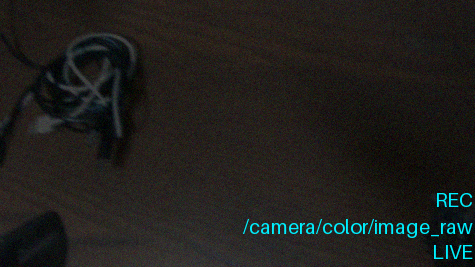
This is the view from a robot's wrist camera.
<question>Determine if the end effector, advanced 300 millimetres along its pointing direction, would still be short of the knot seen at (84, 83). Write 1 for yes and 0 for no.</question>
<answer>0</answer>
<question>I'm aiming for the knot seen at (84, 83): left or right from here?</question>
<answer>left</answer>
